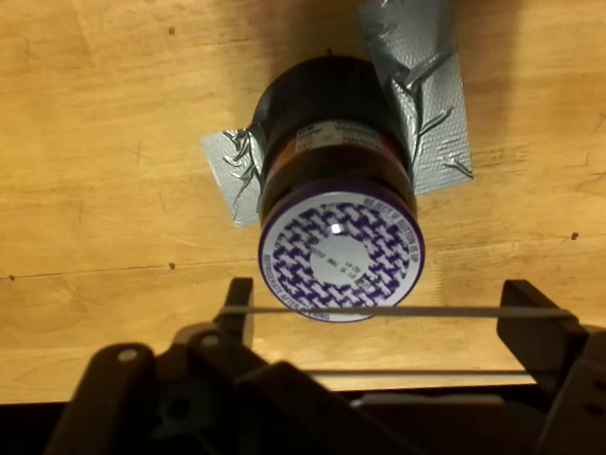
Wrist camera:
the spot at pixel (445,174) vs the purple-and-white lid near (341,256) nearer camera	the purple-and-white lid near (341,256)
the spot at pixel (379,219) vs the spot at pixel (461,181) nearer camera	the spot at pixel (379,219)
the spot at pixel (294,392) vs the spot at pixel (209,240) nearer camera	the spot at pixel (294,392)
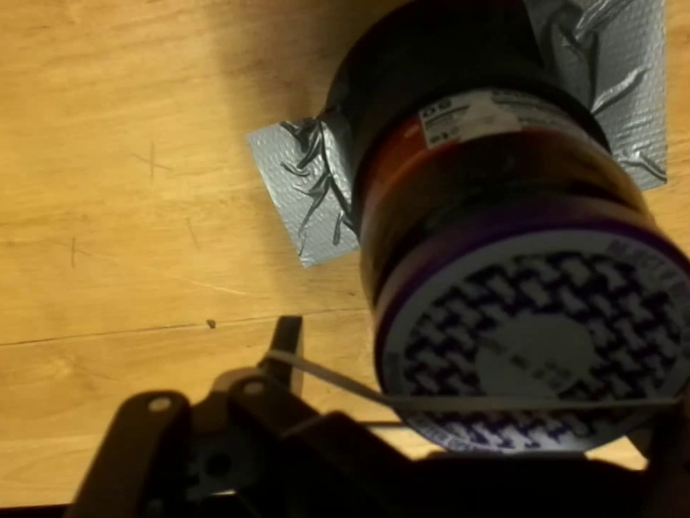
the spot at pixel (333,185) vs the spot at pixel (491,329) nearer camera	the spot at pixel (491,329)
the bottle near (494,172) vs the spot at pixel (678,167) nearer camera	the bottle near (494,172)
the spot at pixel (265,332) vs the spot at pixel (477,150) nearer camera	the spot at pixel (477,150)
